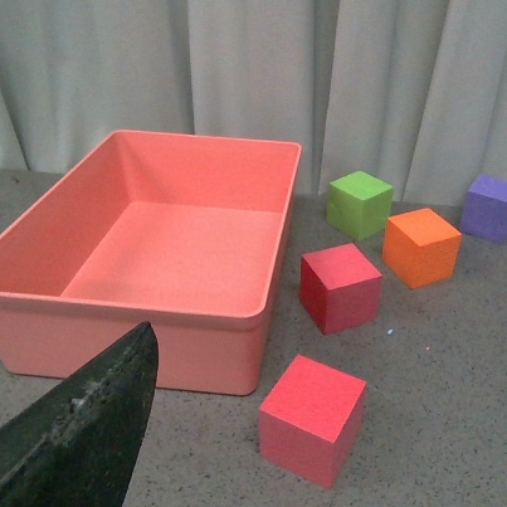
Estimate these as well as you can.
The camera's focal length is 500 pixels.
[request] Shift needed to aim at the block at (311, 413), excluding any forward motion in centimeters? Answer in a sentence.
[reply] To center the block at (311, 413) on the tool axis, the gripper moves 1.2 cm left and 20.6 cm down.
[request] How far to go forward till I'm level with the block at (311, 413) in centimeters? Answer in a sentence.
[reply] The gripper's remaining advance to be level with the block at (311, 413) is 16.6 cm.
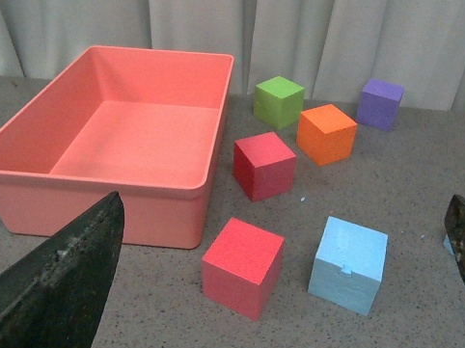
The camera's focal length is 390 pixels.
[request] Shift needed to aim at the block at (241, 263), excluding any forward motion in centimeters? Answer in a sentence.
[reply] To center the block at (241, 263) on the tool axis, the gripper moves 1.4 cm left and 20.6 cm down.
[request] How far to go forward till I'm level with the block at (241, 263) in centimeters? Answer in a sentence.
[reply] The gripper's remaining advance to be level with the block at (241, 263) is 16.4 cm.
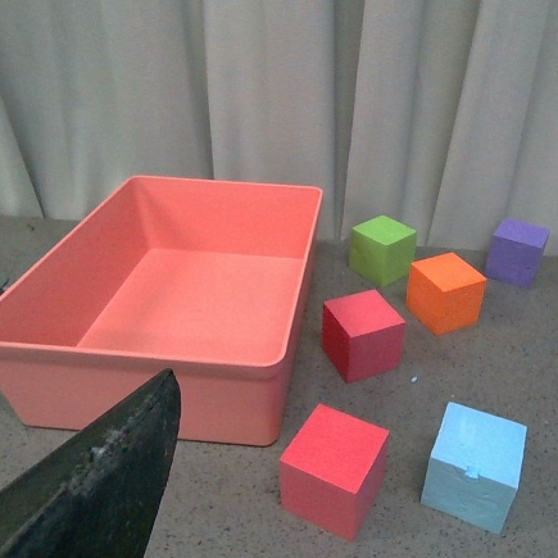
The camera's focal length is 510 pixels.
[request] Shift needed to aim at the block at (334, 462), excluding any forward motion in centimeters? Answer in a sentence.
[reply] To center the block at (334, 462) on the tool axis, the gripper moves 1.6 cm left and 20.6 cm down.
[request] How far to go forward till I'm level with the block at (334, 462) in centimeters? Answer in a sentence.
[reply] The gripper's remaining advance to be level with the block at (334, 462) is 16.6 cm.
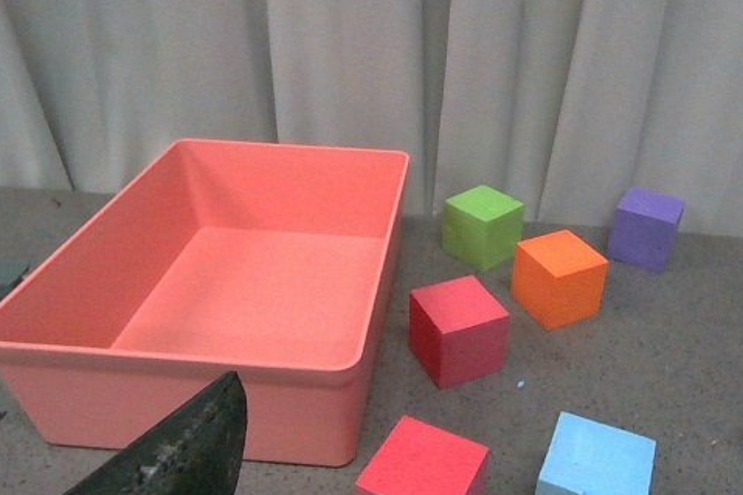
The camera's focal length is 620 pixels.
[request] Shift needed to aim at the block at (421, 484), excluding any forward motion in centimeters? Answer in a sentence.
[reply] To center the block at (421, 484) on the tool axis, the gripper moves 2.0 cm left and 20.5 cm down.
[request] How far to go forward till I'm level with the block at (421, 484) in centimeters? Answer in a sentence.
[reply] The gripper's remaining advance to be level with the block at (421, 484) is 16.6 cm.
